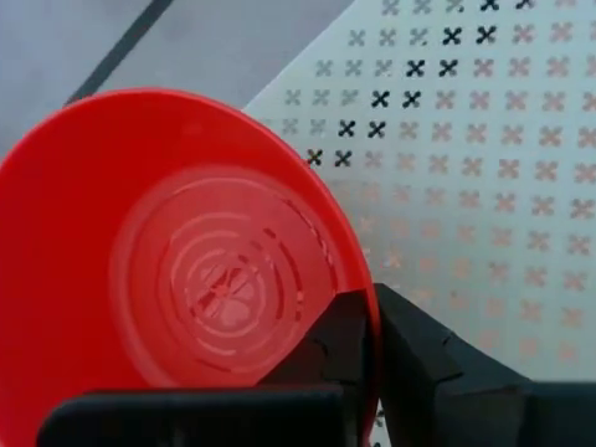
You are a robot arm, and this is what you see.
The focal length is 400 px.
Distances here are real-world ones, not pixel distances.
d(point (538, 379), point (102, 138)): 15 cm
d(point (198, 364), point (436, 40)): 14 cm
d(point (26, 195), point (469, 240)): 14 cm
